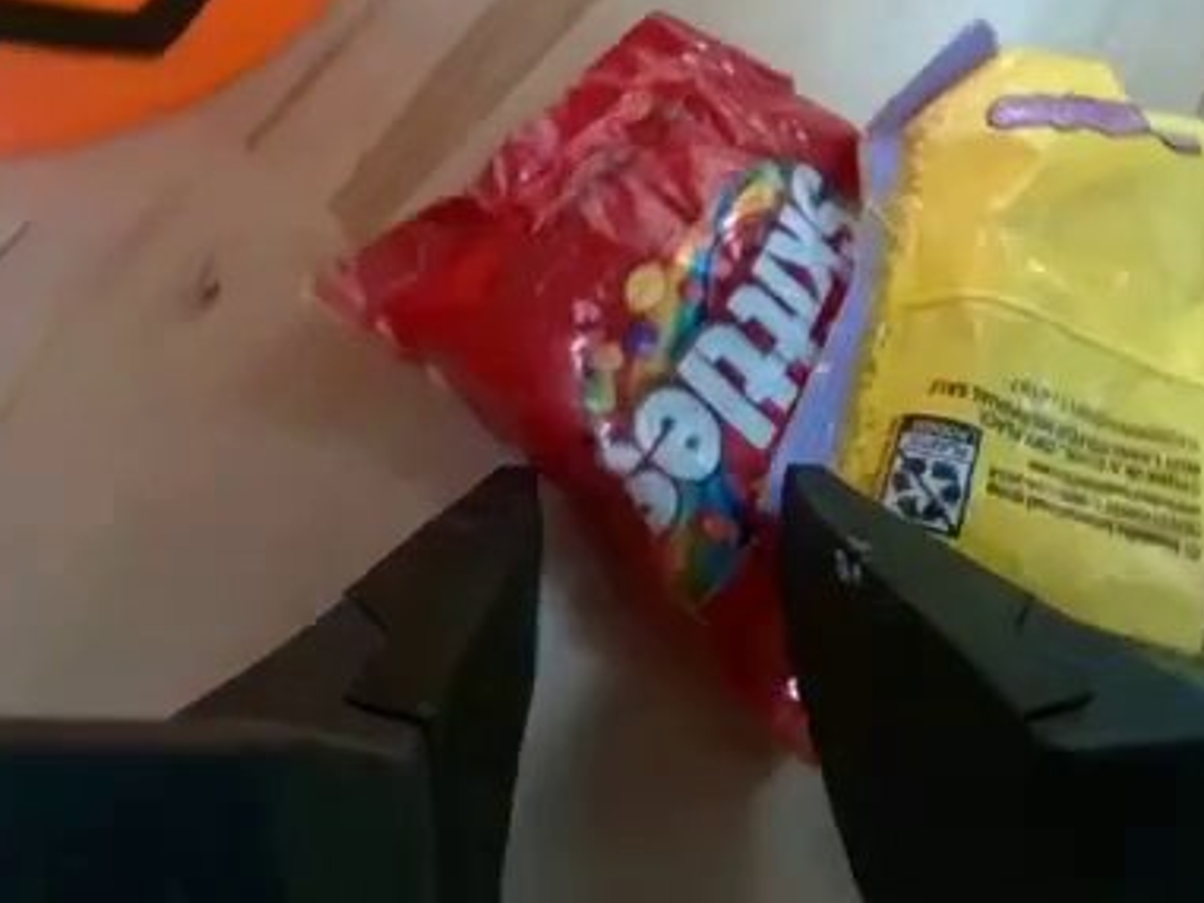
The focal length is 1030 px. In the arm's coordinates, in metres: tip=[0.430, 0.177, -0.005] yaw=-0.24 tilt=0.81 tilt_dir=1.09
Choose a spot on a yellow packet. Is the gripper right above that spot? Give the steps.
Yellow packet: at (1155, 367)
Spot straight below the gripper: (670, 521)
Gap right in the picture ≈ 0.052 m
Gap up in the picture ≈ 0.017 m
Picture right, in the arm's axes = (cos(yaw), sin(yaw)) = (cos(-0.24), sin(-0.24)) = (0.971, -0.238)
Picture up, in the arm's axes = (-sin(yaw), cos(yaw)) = (0.238, 0.971)
Move = gap right × picture right + gap up × picture up = 0.052 × (0.971, -0.238) + 0.017 × (0.238, 0.971) = (0.055, 0.004) m
New position = tip + move = (0.430, 0.177) + (0.055, 0.004) = (0.485, 0.181) m
Distance to move = √(0.055² + 0.004²) = 0.055 m
Lined up (within 0.02 m)? 0.055 ≥ 0.02, so no
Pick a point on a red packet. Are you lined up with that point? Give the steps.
Red packet: at (646, 336)
Spot straight below the gripper: (670, 521)
Gap right in the picture ≈ -0.005 m
Gap up in the picture ≈ 0.018 m
Picture right, in the arm's axes = (cos(yaw), sin(yaw)) = (cos(-0.24), sin(-0.24)) = (0.971, -0.238)
Picture up, in the arm's axes = (-sin(yaw), cos(yaw)) = (0.238, 0.971)
Move = gap right × picture right + gap up × picture up = -0.005 × (0.971, -0.238) + 0.018 × (0.238, 0.971) = (-0.001, 0.019) m
New position = tip + move = (0.430, 0.177) + (-0.001, 0.019) = (0.429, 0.196) m
Distance to move = √((-0.001)² + 0.019²) = 0.019 m
Lined up (within 0.02 m)? 0.019 < 0.02, so yes
